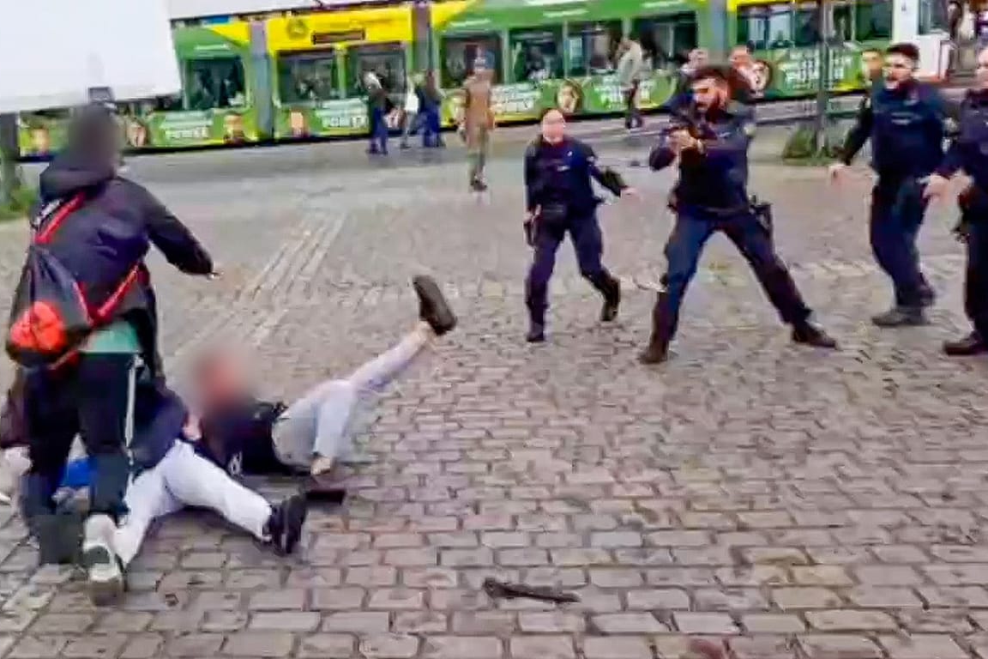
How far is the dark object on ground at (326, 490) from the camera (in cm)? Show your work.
Endpoints: (301, 489), (347, 491)
Real size ≈ 19.3 cm
Apparent size = √((347 − 301)² + (491 − 489)²) = 46 px
Focal length ≈ 1270 px
Distance = focal length × real size ÷ apparent size = 1270 × 19.3 ÷ 46 = 532.8 cm
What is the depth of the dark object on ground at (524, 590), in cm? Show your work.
Endpoints: (482, 585), (579, 600)
Real size ≈ 33.7 cm
Apparent size = √((579 − 482)² + (600 − 585)²) = 98 px
Distance = focal length × real size ÷ apparent size = 1270 × 33.7 ÷ 98 = 436.7 cm
